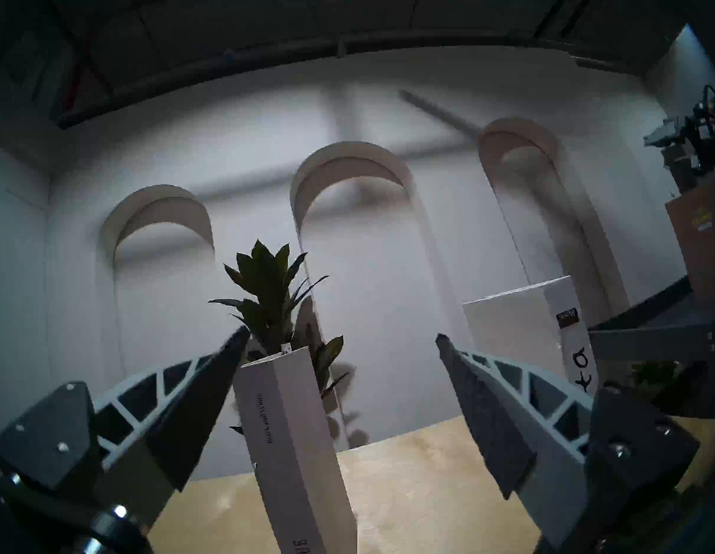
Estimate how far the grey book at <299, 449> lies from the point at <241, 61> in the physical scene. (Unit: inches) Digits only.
98.6
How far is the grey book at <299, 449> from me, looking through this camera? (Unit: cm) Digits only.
23.6
